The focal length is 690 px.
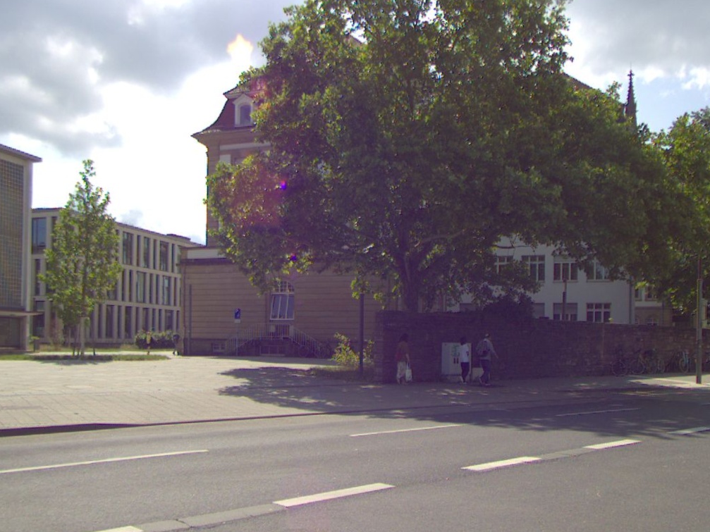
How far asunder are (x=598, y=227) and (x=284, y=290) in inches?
1002

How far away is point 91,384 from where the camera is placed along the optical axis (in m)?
17.6

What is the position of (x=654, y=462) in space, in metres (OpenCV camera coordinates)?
(3.59, 2.28, 8.47)

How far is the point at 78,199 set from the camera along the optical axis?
33047 mm

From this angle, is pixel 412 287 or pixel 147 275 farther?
pixel 147 275

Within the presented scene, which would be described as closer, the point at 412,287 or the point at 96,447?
the point at 96,447

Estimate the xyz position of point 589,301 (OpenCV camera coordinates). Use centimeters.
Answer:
(1719, 262, 5262)

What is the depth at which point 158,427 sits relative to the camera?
38.0ft

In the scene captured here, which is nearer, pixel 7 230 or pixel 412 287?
pixel 412 287

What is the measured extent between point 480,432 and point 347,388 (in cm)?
833

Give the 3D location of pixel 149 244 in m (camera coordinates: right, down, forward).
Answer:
(-23.65, -2.40, 78.55)

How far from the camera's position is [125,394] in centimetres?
1562

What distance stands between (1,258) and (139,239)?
32.8 metres

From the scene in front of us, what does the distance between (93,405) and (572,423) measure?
30.6 feet

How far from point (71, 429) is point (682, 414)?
11676mm

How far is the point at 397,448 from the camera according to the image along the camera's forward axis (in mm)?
9405

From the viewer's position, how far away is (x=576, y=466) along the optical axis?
8.19 m

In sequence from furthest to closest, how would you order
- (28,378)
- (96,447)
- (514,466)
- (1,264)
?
(1,264)
(28,378)
(96,447)
(514,466)

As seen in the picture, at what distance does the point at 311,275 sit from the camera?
42.8m

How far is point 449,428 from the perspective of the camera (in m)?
11.7

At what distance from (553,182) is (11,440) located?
1539 centimetres

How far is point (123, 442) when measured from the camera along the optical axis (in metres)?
9.57

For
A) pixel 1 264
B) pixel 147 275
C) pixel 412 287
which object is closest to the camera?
pixel 412 287
